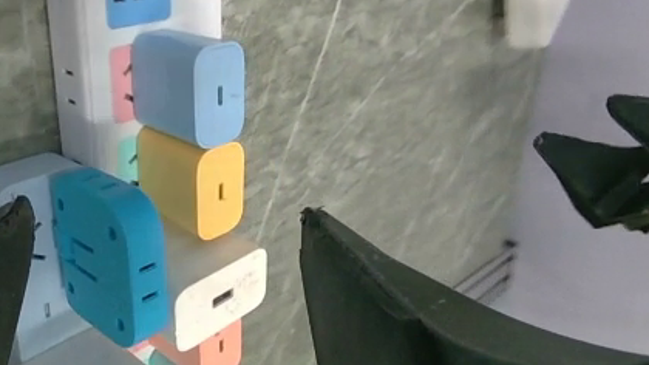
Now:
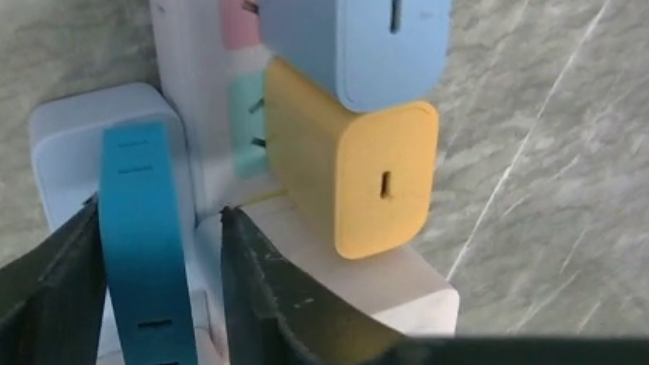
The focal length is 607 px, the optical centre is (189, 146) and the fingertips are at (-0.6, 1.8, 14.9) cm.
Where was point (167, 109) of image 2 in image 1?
[78, 165]
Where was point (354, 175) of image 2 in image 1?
[205, 187]
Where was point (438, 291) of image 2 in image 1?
[254, 250]
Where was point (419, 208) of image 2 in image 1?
[238, 205]
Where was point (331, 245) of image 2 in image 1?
[195, 233]
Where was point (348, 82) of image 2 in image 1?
[201, 132]
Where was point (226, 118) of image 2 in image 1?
[116, 167]
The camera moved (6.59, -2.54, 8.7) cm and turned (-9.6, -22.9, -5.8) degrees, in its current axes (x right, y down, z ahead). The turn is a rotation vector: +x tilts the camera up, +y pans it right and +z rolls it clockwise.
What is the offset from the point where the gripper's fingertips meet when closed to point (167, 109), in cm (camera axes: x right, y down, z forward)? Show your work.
Match in image 1: (78, 165)
Lens distortion: small
Corrected for the turn = (78, 165) rotated by (9.6, 22.9, 5.8) degrees = (328, 62)
Disparity in x = 328 - 167 = 161 px
Pixels from centre = 328 - 189 = 139 px
Depth = (focal length * move right - pixels from centre * move ahead) / disparity = (607 * 6.59 - 139 * 8.7) / 161 = (4000.13 - 1209.3) / 161 = 2790.83 / 161 = 17.3 cm
Right of the camera = (x - centre x) * depth / focal length = (167 - 189) * 17.3 / 607 = -0.6 cm
Down from the camera = (y - centre y) * depth / focal length = (109 - 146) * 17.3 / 607 = -1.1 cm
From the fingertips = (right, down, depth) - fingertips = (-0.6, -1.1, 17.3) - (-0.6, 1.8, 14.9) = (0.0, -2.9, 2.4) cm
Would closing now pinch that exact spot? no
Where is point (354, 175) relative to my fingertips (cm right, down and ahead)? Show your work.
Match in image 1: (205, 187)
Lens distortion: small
Corrected for the turn = (205, 187) rotated by (9.6, 22.9, 5.8) degrees = (466, 98)
Disparity in x = 466 - 354 = 112 px
Pixels from centre = 466 - 189 = 277 px
Depth = (focal length * move right - pixels from centre * move ahead) / disparity = (607 * 6.59 - 277 * 8.7) / 112 = (4000.13 - 2409.9) / 112 = 1590.23 / 112 = 14.2 cm
Right of the camera = (x - centre x) * depth / focal length = (354 - 189) * 14.2 / 607 = 3.9 cm
Down from the camera = (y - centre y) * depth / focal length = (175 - 146) * 14.2 / 607 = 0.7 cm
From the fingertips = (right, down, depth) - fingertips = (3.9, 0.7, 14.2) - (-0.6, 1.8, 14.9) = (4.5, -1.1, -0.7) cm
Would closing now pinch that exact spot? maybe
